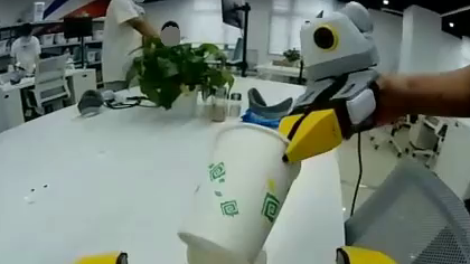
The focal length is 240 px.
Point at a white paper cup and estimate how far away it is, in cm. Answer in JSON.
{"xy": [245, 182], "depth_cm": 14.2}
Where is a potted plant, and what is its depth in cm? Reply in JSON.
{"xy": [171, 73], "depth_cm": 72.1}
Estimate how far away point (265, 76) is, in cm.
371.2
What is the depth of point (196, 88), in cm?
86.3
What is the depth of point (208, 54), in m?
0.824
